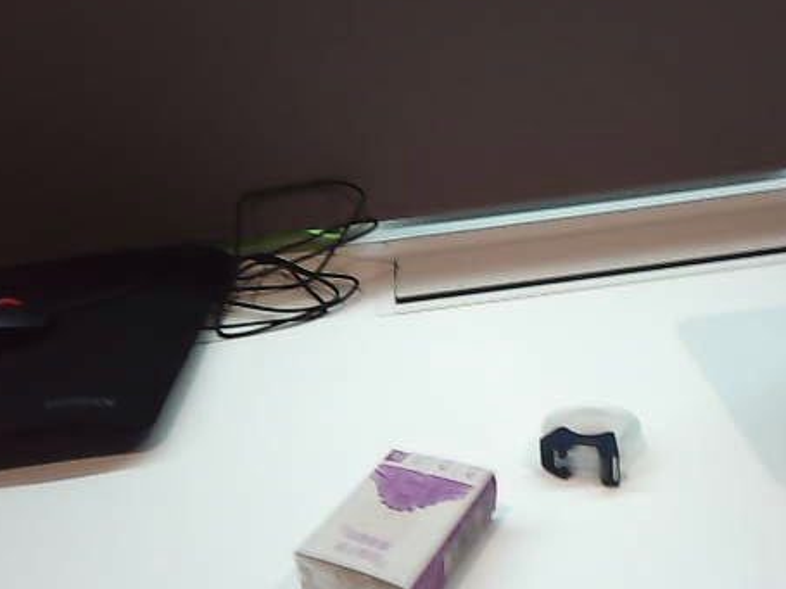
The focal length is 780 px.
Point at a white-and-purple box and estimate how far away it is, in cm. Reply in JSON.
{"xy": [386, 551], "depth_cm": 30.0}
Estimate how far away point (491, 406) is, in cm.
43.3
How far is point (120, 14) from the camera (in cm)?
58.3
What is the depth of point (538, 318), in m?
0.52
